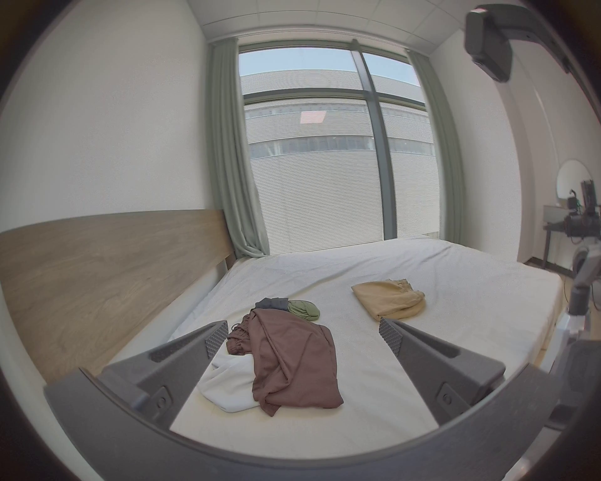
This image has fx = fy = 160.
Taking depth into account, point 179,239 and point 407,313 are 104.1 cm apart.
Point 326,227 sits 163.5 cm from the camera.
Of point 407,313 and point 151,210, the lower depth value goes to point 407,313.
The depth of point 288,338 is 42.1 cm.
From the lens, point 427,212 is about 158.9 cm away.
